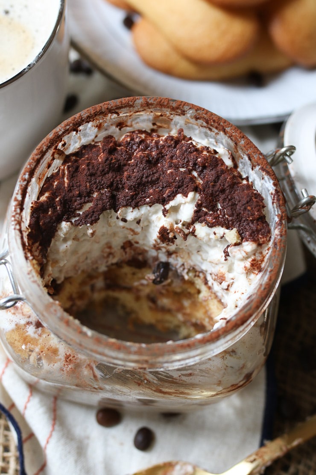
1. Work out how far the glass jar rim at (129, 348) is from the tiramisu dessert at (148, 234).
The distance of the glass jar rim at (129, 348) from the tiramisu dessert at (148, 234) is about 6.0 cm.
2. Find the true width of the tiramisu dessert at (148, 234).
For the tiramisu dessert at (148, 234), the width is 8.7 cm.
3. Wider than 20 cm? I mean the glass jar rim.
Nope.
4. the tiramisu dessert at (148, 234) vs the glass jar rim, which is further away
Comparing how far the tiramisu dessert at (148, 234) and the glass jar rim are from the camera, the farther is the tiramisu dessert.
